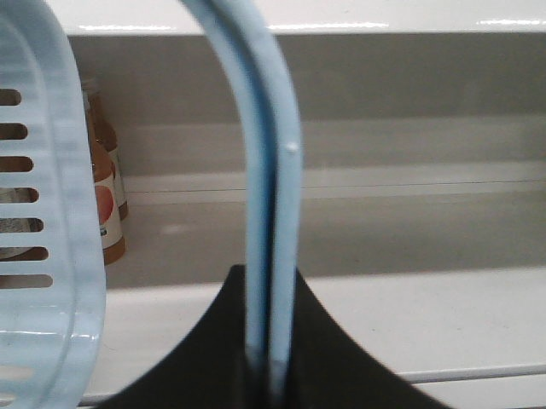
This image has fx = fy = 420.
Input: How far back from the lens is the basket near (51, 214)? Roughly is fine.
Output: 22cm.
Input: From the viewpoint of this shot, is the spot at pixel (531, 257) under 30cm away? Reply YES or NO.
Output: NO.
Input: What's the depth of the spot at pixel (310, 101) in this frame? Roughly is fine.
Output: 60cm.
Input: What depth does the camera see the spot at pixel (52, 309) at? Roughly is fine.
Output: 24cm.
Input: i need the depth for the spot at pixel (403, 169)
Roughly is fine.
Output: 65cm.
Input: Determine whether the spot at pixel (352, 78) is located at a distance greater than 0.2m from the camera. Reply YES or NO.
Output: YES.
